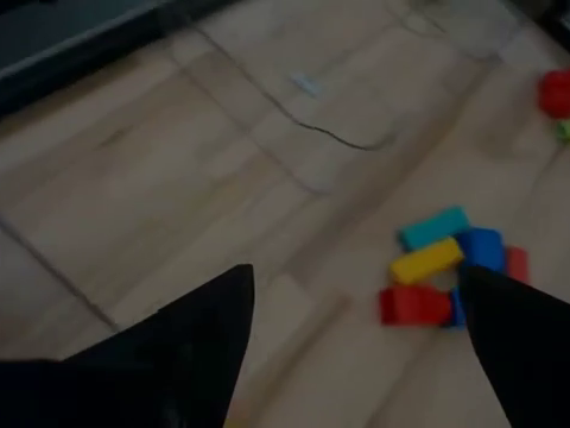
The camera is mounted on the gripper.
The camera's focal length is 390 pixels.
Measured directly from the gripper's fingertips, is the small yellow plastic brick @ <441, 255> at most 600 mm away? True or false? true
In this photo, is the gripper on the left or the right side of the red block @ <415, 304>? left
